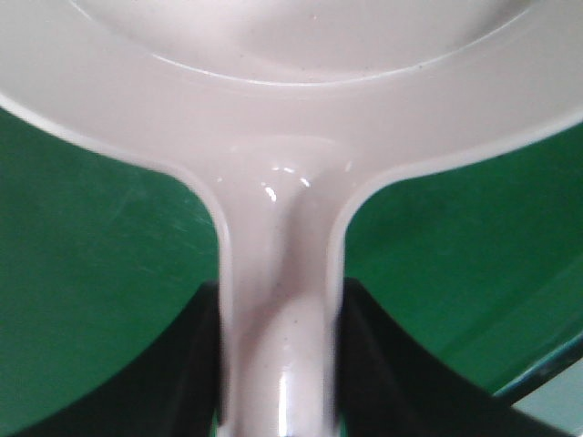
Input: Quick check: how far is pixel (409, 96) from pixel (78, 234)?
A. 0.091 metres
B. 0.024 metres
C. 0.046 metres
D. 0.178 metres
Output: D.
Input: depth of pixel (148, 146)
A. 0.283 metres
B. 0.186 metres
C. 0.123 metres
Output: C.
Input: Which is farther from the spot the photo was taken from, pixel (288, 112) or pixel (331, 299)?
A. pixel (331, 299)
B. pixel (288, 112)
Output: B.
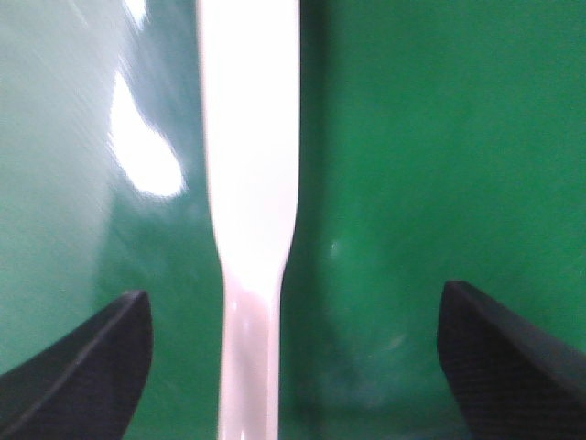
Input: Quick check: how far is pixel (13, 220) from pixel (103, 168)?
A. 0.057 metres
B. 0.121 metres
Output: A.
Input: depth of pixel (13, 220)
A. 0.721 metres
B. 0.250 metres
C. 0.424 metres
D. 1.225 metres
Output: B.
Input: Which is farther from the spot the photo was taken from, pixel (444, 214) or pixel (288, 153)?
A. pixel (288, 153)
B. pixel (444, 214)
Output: B.
